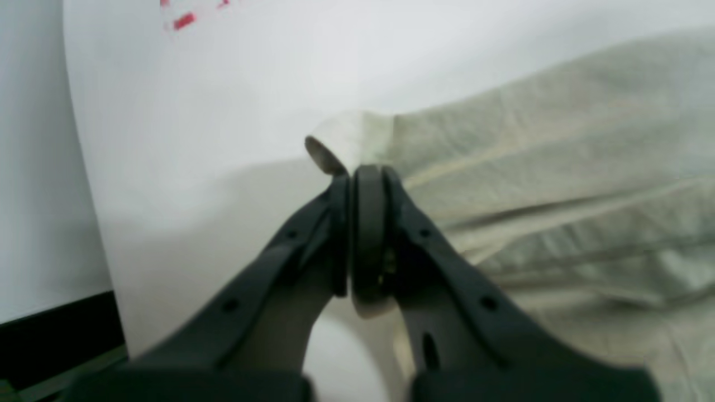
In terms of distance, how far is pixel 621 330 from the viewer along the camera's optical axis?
14.4 centimetres

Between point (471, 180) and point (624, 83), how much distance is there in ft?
0.27

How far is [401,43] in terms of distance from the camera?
19.1cm

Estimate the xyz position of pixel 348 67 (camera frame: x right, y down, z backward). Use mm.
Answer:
(-10, -93, -207)

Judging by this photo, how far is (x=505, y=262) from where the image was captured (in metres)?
0.15

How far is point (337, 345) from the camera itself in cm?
22.7

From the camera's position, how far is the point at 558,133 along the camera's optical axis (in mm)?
151

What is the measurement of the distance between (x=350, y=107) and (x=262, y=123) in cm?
7.6

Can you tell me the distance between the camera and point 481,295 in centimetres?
6.5

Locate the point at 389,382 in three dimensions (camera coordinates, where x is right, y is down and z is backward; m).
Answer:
(0.018, 0.125, -0.212)

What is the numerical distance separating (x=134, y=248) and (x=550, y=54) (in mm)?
373

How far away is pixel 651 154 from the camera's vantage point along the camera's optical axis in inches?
5.35

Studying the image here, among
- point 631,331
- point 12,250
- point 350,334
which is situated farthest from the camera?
point 12,250

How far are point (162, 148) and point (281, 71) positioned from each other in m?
0.14

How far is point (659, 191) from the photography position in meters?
0.14

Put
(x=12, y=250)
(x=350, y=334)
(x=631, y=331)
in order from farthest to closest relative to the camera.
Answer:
1. (x=12, y=250)
2. (x=350, y=334)
3. (x=631, y=331)

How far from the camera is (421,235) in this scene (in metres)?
0.09

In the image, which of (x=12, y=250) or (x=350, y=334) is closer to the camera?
(x=350, y=334)

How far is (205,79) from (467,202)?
0.778 ft

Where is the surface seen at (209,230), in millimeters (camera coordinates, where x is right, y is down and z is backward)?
(-134, 23, -263)

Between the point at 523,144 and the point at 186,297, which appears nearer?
the point at 523,144

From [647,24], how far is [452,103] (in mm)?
96
